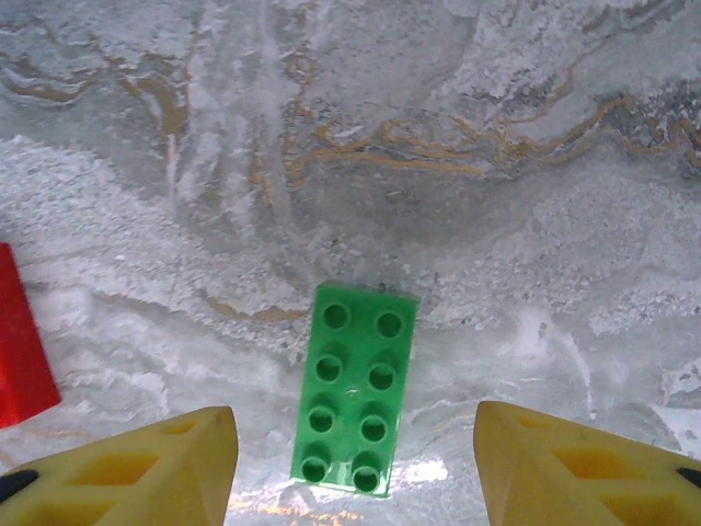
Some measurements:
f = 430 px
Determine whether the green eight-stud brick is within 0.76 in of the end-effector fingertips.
no
